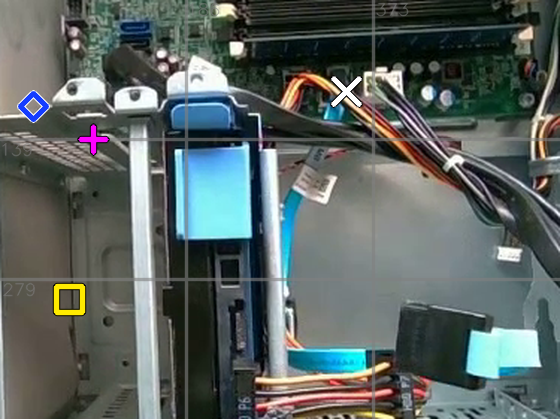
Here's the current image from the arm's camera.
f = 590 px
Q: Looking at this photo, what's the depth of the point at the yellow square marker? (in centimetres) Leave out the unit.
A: 30.4
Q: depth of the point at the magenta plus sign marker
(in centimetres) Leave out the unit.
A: 20.4
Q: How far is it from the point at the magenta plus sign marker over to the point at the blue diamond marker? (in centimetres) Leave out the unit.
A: 7.1
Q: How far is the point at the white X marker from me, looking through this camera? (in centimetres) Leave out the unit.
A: 26.9
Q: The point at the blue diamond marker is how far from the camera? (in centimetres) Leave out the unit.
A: 25.5
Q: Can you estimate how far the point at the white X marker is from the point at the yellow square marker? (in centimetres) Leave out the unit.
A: 17.7
